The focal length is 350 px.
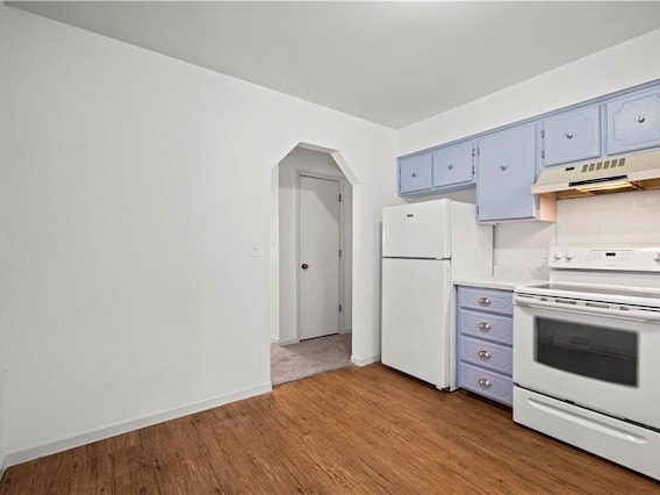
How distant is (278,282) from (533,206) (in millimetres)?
2792

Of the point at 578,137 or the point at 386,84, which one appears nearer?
the point at 578,137

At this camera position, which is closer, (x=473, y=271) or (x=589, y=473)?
(x=589, y=473)

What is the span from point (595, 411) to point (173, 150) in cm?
307

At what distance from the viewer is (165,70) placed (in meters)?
2.45

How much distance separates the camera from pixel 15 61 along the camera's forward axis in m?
1.99

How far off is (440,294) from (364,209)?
1.19m

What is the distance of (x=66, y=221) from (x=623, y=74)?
11.5ft

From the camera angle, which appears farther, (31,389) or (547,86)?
(547,86)

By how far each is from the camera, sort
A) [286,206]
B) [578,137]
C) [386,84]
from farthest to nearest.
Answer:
[286,206] → [386,84] → [578,137]

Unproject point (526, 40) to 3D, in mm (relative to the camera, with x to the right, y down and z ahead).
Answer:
(1238, -1300, 2150)

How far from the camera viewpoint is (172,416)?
2.46 m

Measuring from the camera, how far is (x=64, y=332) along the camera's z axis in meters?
2.12

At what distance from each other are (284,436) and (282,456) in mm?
207

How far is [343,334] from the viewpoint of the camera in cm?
475

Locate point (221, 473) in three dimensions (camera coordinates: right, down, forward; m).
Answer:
(-0.57, 1.20, 1.89)

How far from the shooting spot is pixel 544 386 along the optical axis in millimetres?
2130

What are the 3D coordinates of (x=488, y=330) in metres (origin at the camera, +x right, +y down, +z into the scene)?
(1.21, 0.63, 2.62)

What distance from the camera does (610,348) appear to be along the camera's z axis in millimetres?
1882

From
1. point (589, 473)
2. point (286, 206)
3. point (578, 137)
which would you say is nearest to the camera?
point (589, 473)

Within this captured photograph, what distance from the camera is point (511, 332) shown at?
8.07 ft

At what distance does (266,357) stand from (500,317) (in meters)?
1.84

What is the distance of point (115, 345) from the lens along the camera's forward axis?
227cm
